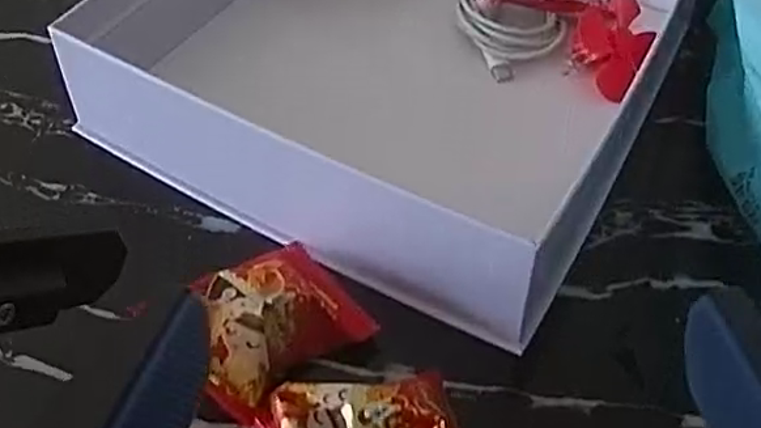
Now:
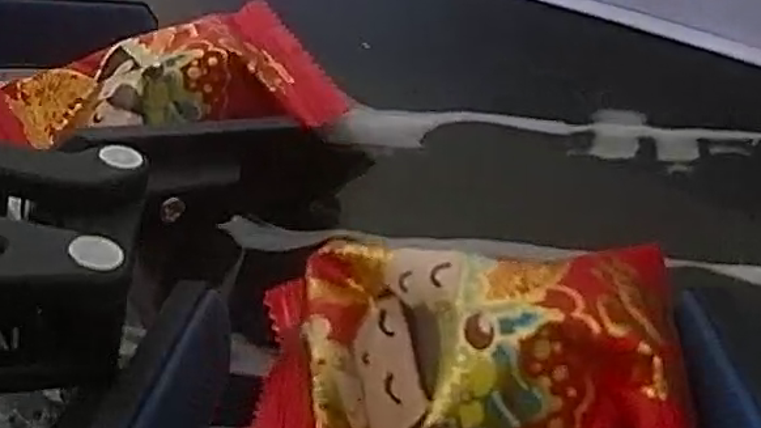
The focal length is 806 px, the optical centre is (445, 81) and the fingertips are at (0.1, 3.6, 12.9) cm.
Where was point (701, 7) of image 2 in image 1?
[456, 306]
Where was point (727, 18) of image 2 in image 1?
[471, 314]
